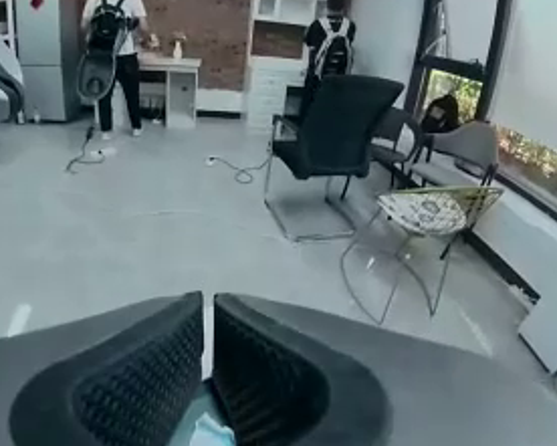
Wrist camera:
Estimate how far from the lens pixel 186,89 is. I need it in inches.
I'd say 133.5 in.
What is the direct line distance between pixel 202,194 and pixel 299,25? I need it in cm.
About 284.0 cm apart.
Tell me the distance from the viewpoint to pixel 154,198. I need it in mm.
I'd estimate 2222 mm.
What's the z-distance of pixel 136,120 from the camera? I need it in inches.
It's 124.8 in away.
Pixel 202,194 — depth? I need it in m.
Roughly 2.406 m.
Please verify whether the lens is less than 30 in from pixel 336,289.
No.
